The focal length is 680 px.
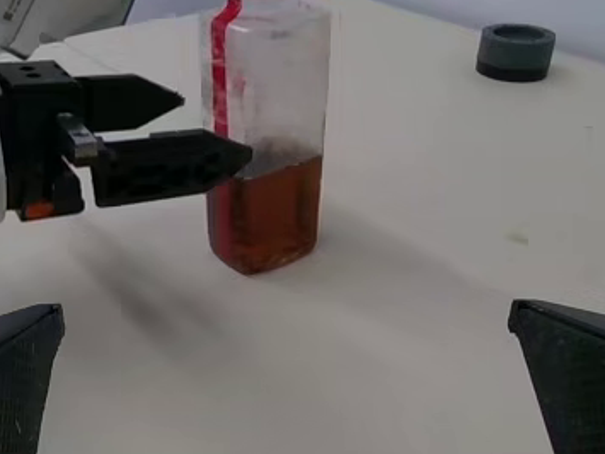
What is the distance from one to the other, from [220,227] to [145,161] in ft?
0.30

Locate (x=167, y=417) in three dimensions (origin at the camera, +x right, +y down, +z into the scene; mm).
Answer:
(-56, 79, 271)

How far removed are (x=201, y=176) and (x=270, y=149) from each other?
4.8 centimetres

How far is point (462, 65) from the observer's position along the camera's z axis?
656 millimetres

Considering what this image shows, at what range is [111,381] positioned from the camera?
0.29 m

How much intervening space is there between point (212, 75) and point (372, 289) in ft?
0.44

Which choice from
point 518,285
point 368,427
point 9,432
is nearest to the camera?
point 9,432

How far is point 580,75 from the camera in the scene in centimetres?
63.6

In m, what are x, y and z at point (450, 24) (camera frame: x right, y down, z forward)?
(0.160, -0.221, 0.774)

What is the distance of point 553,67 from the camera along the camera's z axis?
0.66 metres

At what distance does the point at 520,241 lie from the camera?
1.302 ft

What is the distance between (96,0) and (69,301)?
0.70 m

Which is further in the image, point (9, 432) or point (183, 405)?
point (183, 405)

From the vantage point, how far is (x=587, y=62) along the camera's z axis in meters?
0.67

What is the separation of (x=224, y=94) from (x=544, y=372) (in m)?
0.24

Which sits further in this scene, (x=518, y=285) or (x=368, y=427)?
(x=518, y=285)

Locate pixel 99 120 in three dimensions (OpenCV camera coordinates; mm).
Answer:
(-97, -51, 316)

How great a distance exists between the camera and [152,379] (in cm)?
28.9

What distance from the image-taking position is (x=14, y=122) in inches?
10.04

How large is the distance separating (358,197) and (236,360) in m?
0.17

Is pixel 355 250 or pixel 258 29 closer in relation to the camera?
pixel 258 29

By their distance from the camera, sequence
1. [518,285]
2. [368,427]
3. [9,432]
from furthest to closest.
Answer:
[518,285] → [368,427] → [9,432]

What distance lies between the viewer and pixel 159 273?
0.36 metres
